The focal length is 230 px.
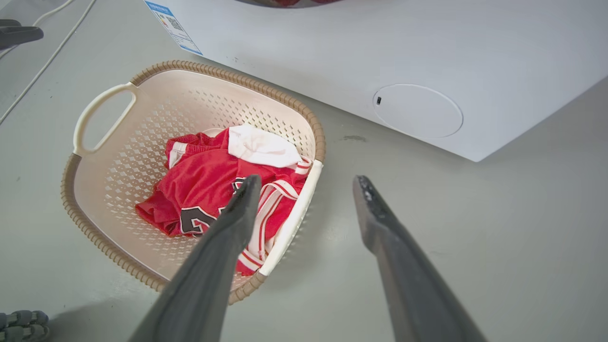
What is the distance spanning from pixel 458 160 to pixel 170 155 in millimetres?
480

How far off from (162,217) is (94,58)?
19.17 inches

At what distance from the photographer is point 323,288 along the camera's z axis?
34.1cm

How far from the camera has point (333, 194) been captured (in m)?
0.392

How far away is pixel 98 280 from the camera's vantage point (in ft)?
1.255

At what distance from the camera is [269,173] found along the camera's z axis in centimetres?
35.2

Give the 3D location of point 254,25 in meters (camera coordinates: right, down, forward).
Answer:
(-0.068, -0.204, 0.331)

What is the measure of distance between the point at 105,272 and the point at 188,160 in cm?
25.0

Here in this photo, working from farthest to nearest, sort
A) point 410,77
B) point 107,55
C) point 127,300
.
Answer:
1. point 107,55
2. point 127,300
3. point 410,77

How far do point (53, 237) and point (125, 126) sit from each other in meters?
0.270

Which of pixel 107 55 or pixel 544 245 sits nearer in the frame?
pixel 544 245

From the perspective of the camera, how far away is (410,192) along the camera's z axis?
37.9 centimetres

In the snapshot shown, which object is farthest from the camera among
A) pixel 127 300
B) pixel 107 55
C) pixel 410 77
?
pixel 107 55

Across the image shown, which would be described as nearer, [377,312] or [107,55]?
[377,312]

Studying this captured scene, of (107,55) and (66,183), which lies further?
(107,55)

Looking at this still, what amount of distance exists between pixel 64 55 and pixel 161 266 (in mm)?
673

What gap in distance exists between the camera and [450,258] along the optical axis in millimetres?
336

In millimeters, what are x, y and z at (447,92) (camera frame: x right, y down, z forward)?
(159, -84, 254)

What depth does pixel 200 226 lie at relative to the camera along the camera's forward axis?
341 millimetres

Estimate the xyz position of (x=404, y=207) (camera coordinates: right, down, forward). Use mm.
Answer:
(163, 62, 370)

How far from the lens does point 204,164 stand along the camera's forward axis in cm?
35.3

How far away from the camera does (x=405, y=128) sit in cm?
35.3

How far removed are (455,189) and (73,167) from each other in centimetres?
55.8
